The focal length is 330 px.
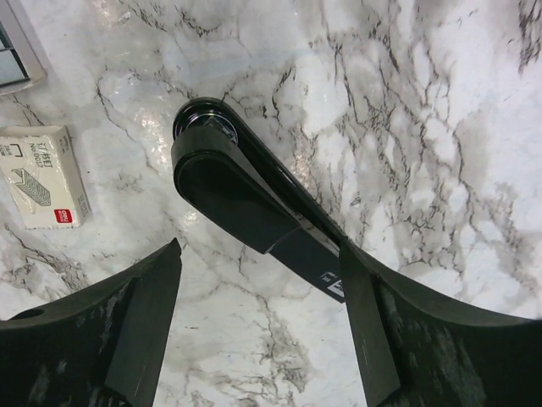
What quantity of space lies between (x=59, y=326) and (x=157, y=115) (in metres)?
0.14

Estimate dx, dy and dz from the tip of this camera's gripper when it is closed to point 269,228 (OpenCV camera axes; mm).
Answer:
(4, -9, 7)

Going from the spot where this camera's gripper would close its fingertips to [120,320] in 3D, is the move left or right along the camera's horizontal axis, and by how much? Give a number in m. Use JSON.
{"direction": "left", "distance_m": 0.035}

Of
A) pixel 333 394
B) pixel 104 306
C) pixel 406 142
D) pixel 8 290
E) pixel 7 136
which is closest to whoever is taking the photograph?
pixel 104 306

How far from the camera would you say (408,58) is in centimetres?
17.7

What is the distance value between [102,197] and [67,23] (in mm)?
92

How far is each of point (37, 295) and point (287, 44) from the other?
0.23m

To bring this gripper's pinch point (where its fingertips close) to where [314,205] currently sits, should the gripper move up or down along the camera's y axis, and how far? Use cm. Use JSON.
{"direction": "up", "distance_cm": 1.9}

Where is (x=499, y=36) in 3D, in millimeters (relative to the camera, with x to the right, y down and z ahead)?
(121, -90, 176)

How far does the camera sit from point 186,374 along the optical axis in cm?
28.4

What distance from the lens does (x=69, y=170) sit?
0.18m

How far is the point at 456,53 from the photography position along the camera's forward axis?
178 millimetres

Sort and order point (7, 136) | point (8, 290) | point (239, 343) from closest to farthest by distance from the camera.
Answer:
1. point (7, 136)
2. point (8, 290)
3. point (239, 343)

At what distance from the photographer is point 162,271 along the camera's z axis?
4.74 inches

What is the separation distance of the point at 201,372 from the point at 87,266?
5.40 inches

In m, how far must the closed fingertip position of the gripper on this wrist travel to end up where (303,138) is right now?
0.08

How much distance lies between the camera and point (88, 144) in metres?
0.18

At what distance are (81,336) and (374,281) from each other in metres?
0.08

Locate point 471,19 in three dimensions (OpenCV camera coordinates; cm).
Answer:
(10.3, -9.6, 17.1)

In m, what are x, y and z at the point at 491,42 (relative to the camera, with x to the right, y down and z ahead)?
(0.118, -0.087, 0.177)

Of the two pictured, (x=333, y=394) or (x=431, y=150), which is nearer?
(x=431, y=150)

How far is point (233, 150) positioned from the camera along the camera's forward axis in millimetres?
144

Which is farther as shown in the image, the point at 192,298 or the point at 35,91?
the point at 192,298

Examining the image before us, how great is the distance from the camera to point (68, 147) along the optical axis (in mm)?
175

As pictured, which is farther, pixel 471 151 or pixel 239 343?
pixel 239 343

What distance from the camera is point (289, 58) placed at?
0.17 m

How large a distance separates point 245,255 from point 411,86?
14.6 centimetres
